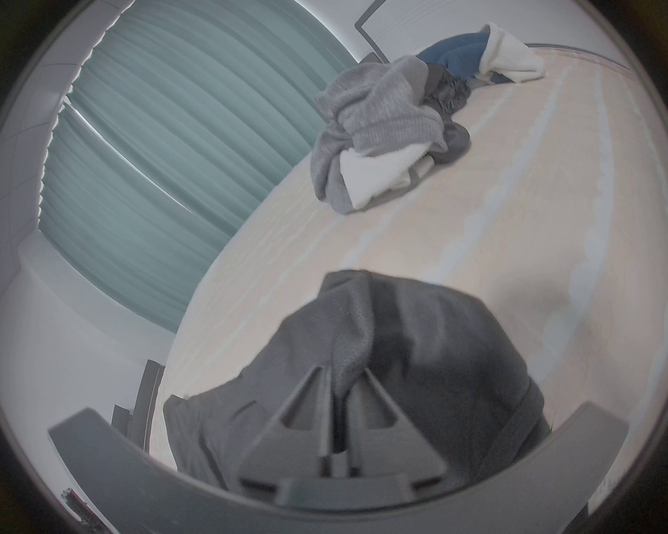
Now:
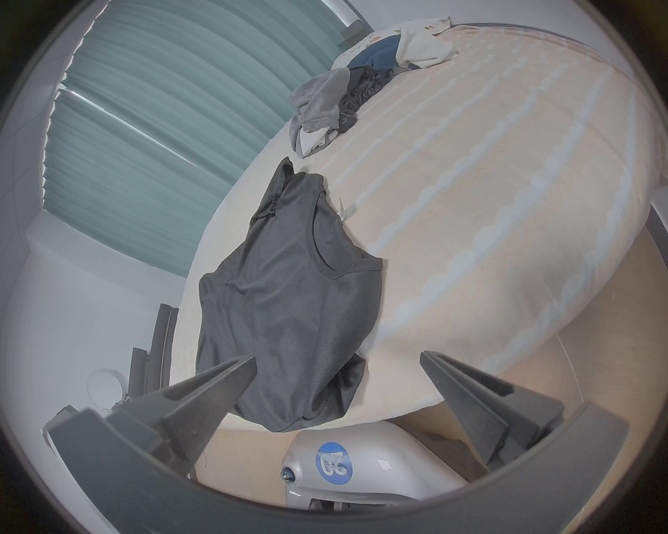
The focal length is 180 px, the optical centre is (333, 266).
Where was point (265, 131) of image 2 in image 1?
[270, 177]
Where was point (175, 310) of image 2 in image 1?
[162, 368]
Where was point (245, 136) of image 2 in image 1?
[247, 182]
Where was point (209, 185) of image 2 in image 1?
[205, 235]
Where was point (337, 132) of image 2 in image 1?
[434, 163]
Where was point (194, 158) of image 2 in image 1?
[189, 202]
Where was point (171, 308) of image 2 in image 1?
[159, 366]
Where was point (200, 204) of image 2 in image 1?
[194, 255]
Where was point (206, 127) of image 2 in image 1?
[204, 168]
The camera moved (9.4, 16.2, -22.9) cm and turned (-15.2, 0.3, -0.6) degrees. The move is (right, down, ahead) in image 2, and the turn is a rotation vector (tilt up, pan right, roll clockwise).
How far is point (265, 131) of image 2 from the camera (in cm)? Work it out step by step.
Same point in image 1: (270, 177)
Lens distortion: too large to triangulate
Estimated depth ≈ 123.5 cm
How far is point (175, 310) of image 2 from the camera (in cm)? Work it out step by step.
Same point in image 1: (162, 368)
Lens distortion: too large to triangulate
Estimated depth ≈ 185.3 cm
